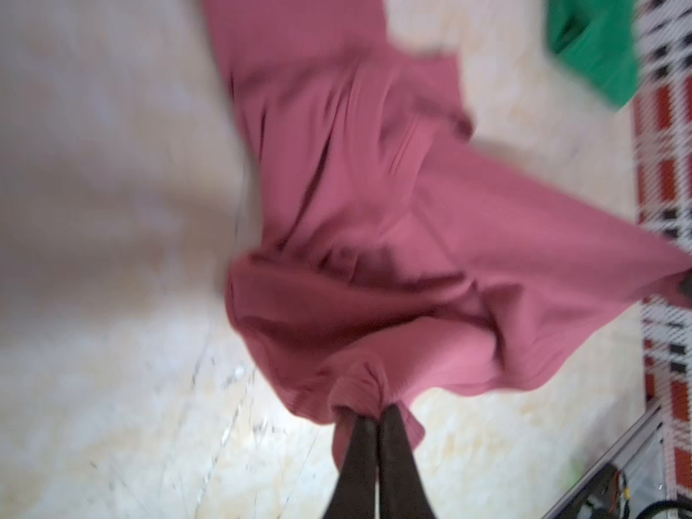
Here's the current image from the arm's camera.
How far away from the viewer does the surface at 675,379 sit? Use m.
about 0.461 meters
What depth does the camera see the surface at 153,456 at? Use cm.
about 16.3 centimeters
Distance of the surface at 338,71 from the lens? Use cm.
about 17.9 centimeters
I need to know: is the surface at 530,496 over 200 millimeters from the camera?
yes
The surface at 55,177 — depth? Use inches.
about 5.8 inches
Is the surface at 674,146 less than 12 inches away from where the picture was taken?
no
